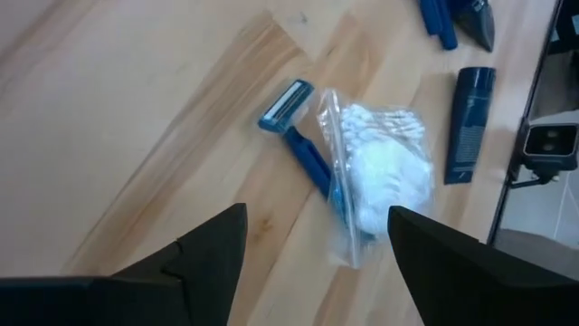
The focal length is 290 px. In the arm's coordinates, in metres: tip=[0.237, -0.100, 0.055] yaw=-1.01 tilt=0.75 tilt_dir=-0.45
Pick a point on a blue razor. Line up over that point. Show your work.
Blue razor: pixel (294, 136)
Where the gripper would land: (249, 205)
Gap right in the picture ≈ 0.023 m
Gap up in the picture ≈ 0.037 m
Picture right, in the arm's axes = (cos(yaw), sin(yaw)) = (cos(-1.01), sin(-1.01)) = (0.532, -0.847)
Picture up, in the arm's axes = (-sin(yaw), cos(yaw)) = (0.847, 0.532)
Move = gap right × picture right + gap up × picture up = 0.023 × (0.532, -0.847) + 0.037 × (0.847, 0.532) = (0.044, 0.000) m
Target = tip + move = (0.237, -0.100) + (0.044, 0.000) = (0.281, -0.100) m
Distance to move = √(0.044² + 0.000²) = 0.044 m
Already lined up (within 0.02 m)? 0.044 ≥ 0.02, so no
